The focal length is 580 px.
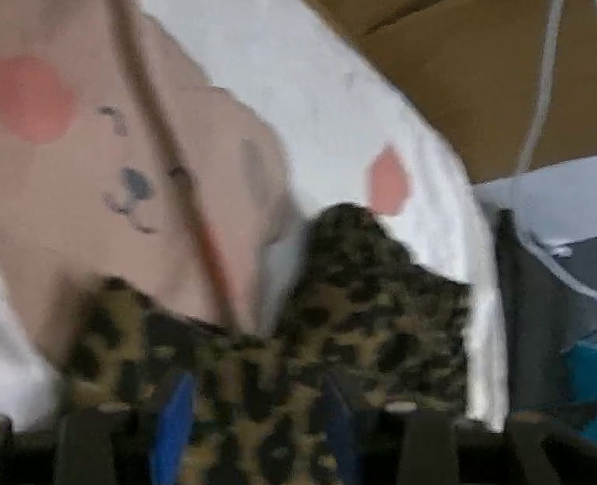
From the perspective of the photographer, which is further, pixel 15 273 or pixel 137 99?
pixel 137 99

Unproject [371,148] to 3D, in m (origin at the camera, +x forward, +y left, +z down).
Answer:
(0.408, -0.053, -0.068)

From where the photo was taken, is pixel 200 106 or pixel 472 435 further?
pixel 200 106

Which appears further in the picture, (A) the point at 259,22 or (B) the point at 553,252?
(B) the point at 553,252

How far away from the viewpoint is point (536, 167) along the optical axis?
54.3 cm

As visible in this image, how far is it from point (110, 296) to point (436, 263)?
1.031ft

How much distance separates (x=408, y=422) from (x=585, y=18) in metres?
0.428

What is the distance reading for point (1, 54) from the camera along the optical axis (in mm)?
180

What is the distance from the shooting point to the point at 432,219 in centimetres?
46.1

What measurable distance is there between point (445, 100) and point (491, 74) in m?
0.052

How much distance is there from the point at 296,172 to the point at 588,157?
345 millimetres

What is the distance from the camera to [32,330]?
172 millimetres

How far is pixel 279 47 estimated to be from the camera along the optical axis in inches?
13.22

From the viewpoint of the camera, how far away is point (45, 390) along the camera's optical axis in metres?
0.169

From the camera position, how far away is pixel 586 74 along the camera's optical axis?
1.435 feet

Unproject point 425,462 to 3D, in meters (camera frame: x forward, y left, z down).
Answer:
(0.079, -0.020, 0.033)

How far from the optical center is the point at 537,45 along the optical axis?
43.2 centimetres

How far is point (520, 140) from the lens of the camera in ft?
1.709

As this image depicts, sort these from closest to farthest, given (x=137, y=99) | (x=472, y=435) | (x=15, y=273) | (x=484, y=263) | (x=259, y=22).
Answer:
(x=472, y=435) < (x=15, y=273) < (x=137, y=99) < (x=259, y=22) < (x=484, y=263)

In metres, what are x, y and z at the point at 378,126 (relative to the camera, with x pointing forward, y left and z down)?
(0.424, -0.061, -0.088)

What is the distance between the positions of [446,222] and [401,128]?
8.9 cm

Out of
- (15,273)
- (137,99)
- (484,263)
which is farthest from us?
(484,263)

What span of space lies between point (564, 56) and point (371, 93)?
0.177 metres
